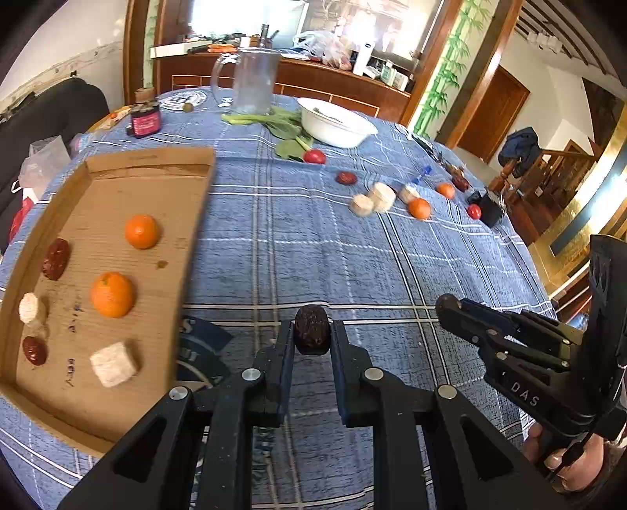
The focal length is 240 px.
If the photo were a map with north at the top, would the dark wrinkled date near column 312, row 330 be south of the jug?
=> yes
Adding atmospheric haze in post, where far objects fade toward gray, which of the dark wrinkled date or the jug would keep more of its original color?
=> the dark wrinkled date
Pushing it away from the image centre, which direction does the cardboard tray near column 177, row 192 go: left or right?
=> left
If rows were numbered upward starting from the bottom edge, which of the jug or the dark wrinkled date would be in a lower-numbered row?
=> the dark wrinkled date
